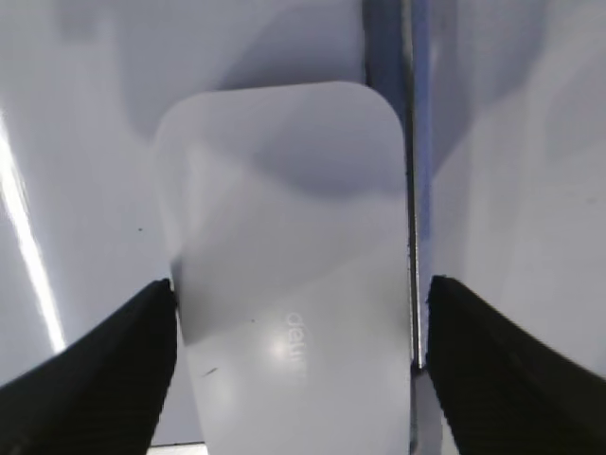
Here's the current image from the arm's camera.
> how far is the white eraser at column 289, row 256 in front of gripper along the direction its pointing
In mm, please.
Approximately 7 mm.
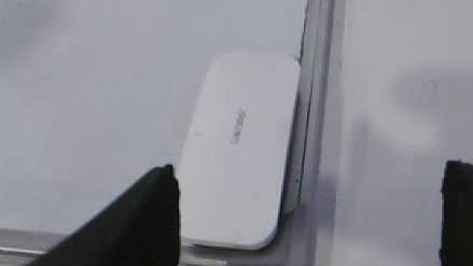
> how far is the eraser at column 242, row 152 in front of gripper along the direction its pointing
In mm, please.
Approximately 163 mm.
